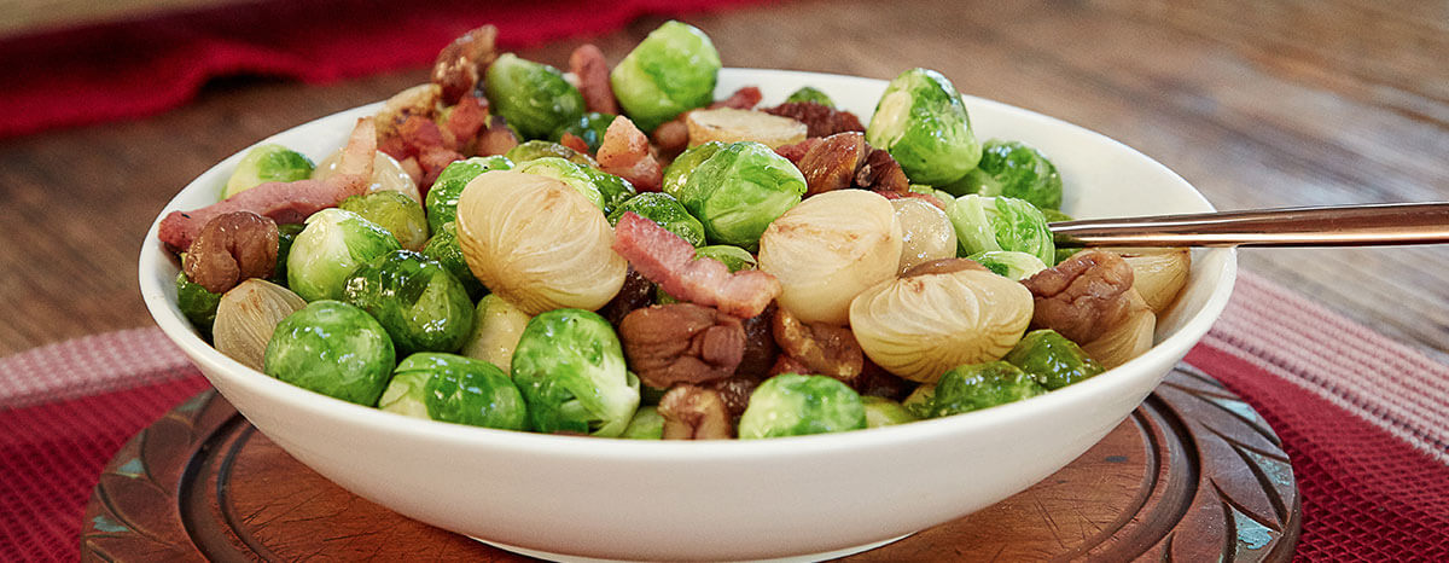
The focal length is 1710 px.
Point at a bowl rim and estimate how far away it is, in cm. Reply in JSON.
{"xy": [668, 452], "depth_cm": 31.8}
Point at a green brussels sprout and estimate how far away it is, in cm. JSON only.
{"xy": [455, 392], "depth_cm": 35.7}
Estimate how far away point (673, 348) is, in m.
0.367
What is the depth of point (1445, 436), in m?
0.463
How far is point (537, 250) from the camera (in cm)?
37.4
